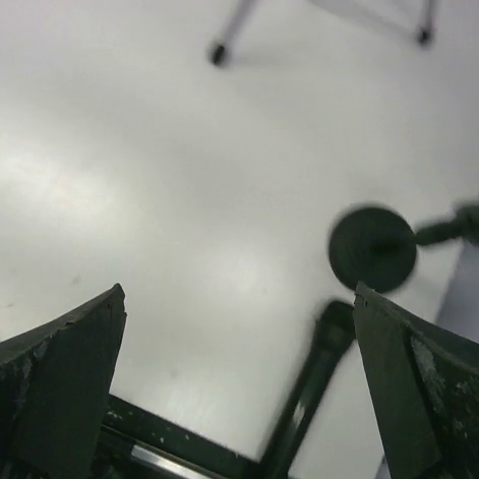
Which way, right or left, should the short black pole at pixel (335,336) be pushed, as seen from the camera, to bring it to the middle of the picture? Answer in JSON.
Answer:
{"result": "left"}
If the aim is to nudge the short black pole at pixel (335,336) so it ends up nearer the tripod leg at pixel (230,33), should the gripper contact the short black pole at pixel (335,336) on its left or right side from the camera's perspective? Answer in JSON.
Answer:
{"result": "right"}
